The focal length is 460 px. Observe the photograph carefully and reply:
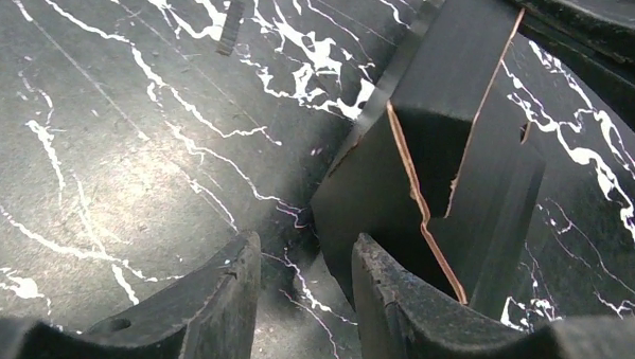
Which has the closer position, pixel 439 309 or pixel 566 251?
pixel 439 309

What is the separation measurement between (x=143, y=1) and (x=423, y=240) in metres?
0.157

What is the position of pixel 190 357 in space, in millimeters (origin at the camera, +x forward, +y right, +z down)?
(63, -18, 25)

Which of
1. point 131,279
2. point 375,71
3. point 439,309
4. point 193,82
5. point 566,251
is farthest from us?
point 566,251

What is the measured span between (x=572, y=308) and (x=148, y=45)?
275 millimetres

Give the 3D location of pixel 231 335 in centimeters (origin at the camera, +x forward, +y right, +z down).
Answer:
(9.4, -1.8, 3.2)

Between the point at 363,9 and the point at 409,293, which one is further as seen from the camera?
the point at 363,9

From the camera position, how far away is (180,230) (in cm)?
18.1

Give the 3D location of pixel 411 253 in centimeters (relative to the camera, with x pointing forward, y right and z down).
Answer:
(14.2, 2.9, 2.3)

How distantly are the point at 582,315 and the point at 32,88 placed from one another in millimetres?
313

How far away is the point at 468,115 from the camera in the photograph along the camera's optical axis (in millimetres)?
122

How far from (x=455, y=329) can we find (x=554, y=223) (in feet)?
0.817

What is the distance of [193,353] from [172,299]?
26 millimetres

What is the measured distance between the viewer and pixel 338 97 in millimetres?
234

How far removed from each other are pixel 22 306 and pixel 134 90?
9.0 cm

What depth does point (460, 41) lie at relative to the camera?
0.133 meters

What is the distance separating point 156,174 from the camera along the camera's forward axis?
0.182m

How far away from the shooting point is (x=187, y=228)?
7.19 inches

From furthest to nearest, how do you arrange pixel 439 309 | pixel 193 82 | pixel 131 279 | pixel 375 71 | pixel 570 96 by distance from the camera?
pixel 570 96 → pixel 375 71 → pixel 193 82 → pixel 131 279 → pixel 439 309

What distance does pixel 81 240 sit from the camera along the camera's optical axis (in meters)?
0.164

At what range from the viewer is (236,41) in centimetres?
21.5

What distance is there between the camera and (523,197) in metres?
0.276

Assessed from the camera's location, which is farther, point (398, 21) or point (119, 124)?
point (398, 21)
